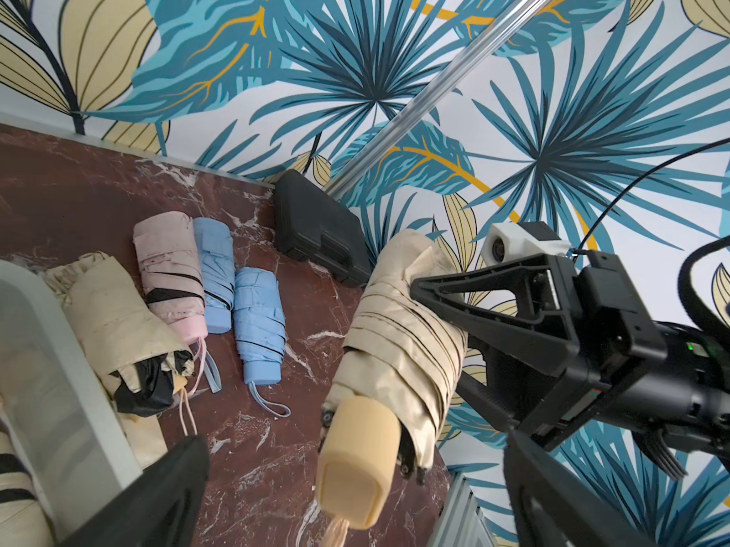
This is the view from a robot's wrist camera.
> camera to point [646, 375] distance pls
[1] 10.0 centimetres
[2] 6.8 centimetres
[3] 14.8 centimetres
[3] 14.8 centimetres
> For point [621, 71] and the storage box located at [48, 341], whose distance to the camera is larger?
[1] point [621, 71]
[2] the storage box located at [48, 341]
[1] point [621, 71]
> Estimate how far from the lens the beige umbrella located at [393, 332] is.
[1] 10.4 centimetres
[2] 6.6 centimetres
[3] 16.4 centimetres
[3] 16.4 centimetres
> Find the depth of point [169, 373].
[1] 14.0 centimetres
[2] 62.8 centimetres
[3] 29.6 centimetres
[3] 29.6 centimetres
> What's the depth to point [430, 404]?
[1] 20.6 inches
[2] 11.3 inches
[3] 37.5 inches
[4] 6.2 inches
[4] 6.2 inches
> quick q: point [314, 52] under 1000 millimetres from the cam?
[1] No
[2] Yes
[2] Yes
